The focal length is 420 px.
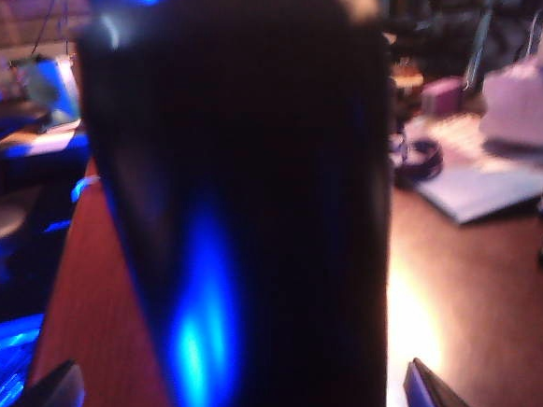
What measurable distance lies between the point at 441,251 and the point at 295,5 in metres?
0.27

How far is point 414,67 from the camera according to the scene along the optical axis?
0.74m

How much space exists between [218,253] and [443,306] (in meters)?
0.22

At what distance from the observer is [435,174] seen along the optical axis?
393 millimetres

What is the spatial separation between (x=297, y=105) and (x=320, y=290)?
1.44 inches

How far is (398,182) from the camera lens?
401mm

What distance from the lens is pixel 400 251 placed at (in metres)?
0.31

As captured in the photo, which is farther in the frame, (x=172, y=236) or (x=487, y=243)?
(x=487, y=243)

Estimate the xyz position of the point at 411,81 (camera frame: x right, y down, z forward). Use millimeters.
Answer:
(207, -180, 623)

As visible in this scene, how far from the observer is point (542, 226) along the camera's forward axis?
316 mm

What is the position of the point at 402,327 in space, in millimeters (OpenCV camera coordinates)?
(75, 71, 244)

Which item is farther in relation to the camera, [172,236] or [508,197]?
[508,197]

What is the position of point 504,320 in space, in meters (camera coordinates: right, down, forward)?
(0.132, 0.067, 0.240)

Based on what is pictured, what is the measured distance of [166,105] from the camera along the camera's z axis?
0.07 m

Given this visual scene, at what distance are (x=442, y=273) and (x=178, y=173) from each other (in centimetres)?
25.0

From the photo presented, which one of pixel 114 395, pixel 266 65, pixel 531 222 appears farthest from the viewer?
pixel 531 222

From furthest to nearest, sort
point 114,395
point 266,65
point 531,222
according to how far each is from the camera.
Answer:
1. point 531,222
2. point 114,395
3. point 266,65

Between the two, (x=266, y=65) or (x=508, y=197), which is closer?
(x=266, y=65)

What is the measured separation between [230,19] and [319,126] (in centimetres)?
2.2

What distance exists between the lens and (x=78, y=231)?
38.0 cm

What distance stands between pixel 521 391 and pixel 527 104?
282 millimetres

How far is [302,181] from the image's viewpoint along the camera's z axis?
74 millimetres

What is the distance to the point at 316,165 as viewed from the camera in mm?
73
